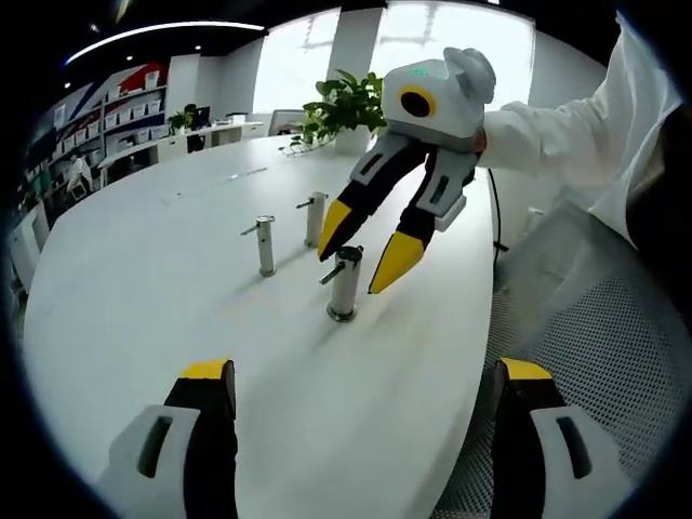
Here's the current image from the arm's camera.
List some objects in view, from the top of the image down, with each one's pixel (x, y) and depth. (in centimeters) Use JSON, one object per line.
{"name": "green potted plant", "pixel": [348, 112], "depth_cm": 69.8}
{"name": "gray mesh chair", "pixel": [282, 120], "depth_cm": 171.0}
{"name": "white desk", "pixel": [229, 133], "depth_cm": 251.7}
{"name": "silver metal faucet", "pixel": [316, 202], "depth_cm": 24.5}
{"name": "silver metal faucet", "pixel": [263, 225], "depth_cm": 19.1}
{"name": "silver metal faucet", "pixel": [345, 274], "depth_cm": 16.6}

